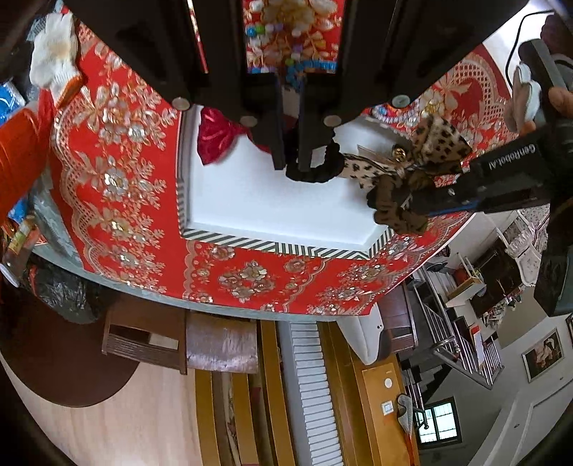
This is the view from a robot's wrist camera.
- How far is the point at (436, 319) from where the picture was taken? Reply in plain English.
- The camera's distance to the point at (436, 319) comes out to 1.859 m.
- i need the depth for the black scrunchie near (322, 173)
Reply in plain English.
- The black scrunchie near (322, 173) has a depth from the camera of 0.141 m.
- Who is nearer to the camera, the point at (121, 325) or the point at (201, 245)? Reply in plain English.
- In this photo, of the point at (121, 325) and the point at (201, 245), the one closer to the camera is the point at (201, 245).
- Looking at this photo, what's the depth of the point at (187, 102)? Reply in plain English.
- The scene depth at the point at (187, 102) is 0.066 m.
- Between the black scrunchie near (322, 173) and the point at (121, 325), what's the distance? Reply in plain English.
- The direct distance between the black scrunchie near (322, 173) and the point at (121, 325) works out to 0.979 m.
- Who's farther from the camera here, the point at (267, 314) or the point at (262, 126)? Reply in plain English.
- Checking the point at (267, 314) against the point at (262, 126), the farther from the camera turns out to be the point at (267, 314).
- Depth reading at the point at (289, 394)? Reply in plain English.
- From the viewpoint of this photo, the point at (289, 394) is 0.933 m away.
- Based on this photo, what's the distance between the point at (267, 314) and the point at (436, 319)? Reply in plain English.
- Going straight from the point at (267, 314) to the point at (436, 319) covers 2.198 m.
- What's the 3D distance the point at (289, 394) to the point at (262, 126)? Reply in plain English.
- The point at (289, 394) and the point at (262, 126) are 1.304 m apart.
